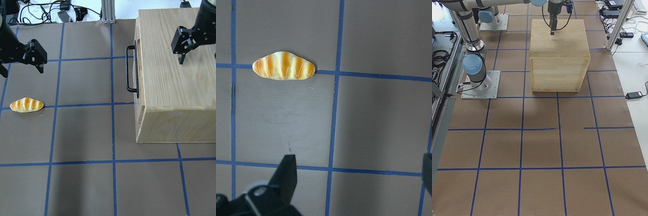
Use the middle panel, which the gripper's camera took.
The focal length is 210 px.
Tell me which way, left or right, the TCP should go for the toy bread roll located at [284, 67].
Going by the photo, left.
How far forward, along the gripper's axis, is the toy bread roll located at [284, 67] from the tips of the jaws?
About 10.3 inches along the axis.
